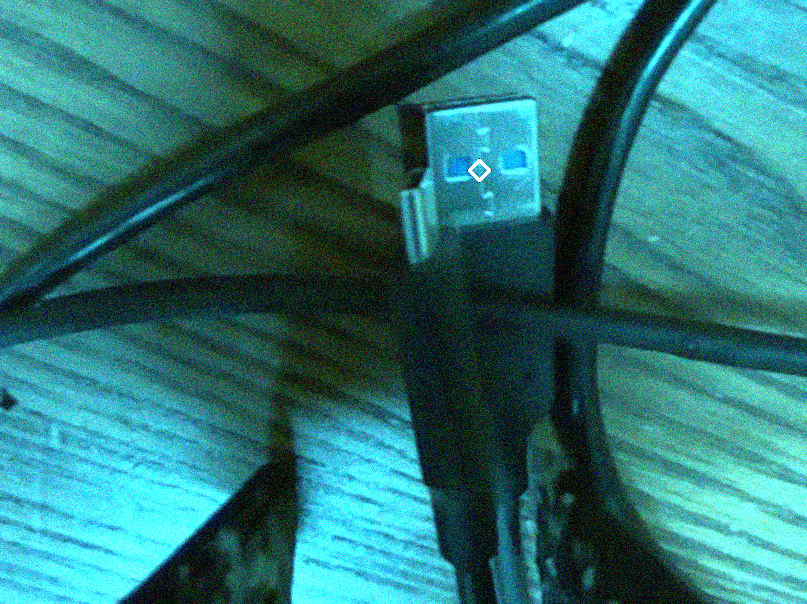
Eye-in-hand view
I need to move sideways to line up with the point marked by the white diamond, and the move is 0.7 centimeters right.
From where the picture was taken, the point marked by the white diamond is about 7.9 centimeters away.
